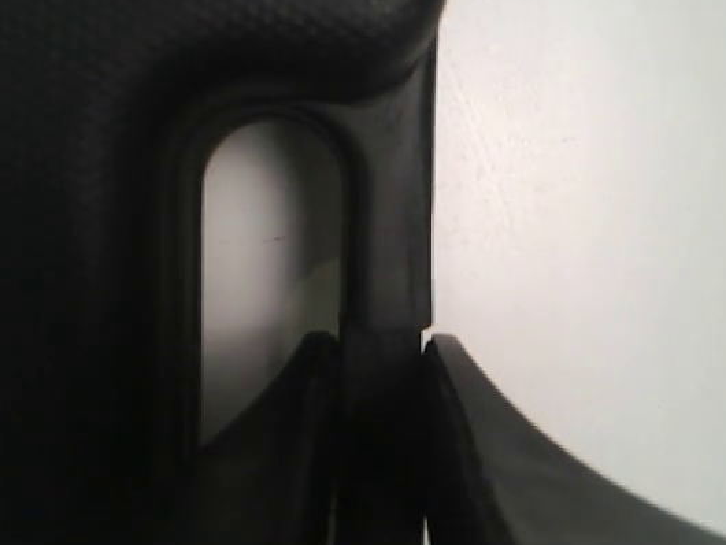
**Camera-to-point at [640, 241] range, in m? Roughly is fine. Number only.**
0.15

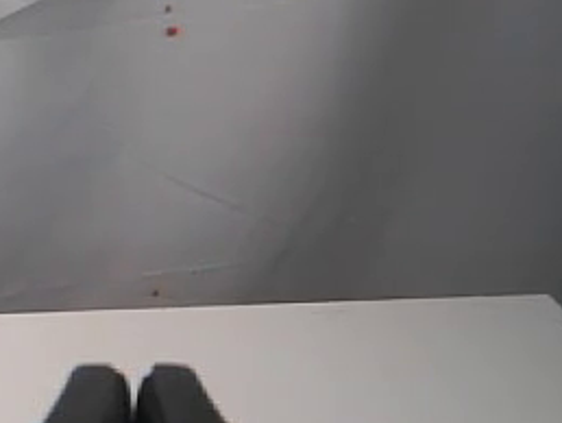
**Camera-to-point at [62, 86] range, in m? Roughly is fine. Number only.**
0.93

